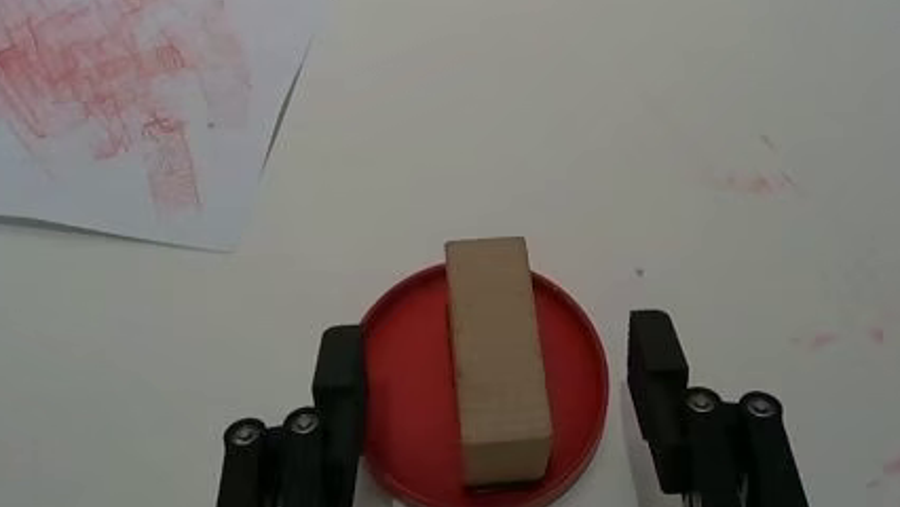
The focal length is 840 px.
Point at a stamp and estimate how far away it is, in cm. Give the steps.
Location: (495, 326)
Opposite edges: (485, 239), (512, 485)
Span in pixels = sqrt((512 - 485)**2 + (485 - 239)**2) = 247 px
Real span ~ 5.0 cm
Depth = focal length * real span / span in pixels = 840 * 5.0 / 247 = 17.0 cm
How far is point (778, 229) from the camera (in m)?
0.240
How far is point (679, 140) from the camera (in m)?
0.260
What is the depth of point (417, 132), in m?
0.261
